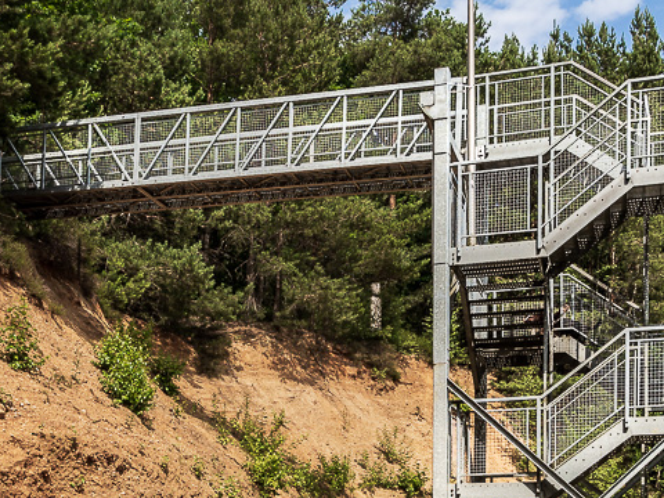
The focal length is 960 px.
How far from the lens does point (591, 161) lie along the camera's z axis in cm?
1669

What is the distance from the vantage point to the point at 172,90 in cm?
2892

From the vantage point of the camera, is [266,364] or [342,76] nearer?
[266,364]

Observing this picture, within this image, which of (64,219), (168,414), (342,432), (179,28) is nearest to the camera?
(168,414)

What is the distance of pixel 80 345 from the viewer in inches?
737

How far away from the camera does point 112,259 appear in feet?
80.8

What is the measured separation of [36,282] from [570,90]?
10888 mm

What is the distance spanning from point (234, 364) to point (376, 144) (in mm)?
10518

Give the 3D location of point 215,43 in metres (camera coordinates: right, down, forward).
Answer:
(-3.91, -6.79, 32.07)

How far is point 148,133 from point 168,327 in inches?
308

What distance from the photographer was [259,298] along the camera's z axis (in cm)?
3131

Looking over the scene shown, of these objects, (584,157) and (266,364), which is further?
(266,364)

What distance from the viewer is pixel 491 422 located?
1586 centimetres

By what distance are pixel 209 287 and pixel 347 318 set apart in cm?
499

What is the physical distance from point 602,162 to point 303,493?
1056 cm

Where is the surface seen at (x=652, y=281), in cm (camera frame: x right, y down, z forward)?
(1007, 109, 3208)

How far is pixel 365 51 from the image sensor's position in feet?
122

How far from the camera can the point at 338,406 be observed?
1120 inches

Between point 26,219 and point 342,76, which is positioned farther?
point 342,76

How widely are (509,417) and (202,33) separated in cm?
2231

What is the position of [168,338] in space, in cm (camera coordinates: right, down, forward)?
(-467, 254, 2693)

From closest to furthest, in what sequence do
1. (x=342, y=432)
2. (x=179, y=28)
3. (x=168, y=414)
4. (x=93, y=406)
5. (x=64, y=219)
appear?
(x=93, y=406) < (x=168, y=414) < (x=64, y=219) < (x=342, y=432) < (x=179, y=28)

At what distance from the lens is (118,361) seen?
715 inches
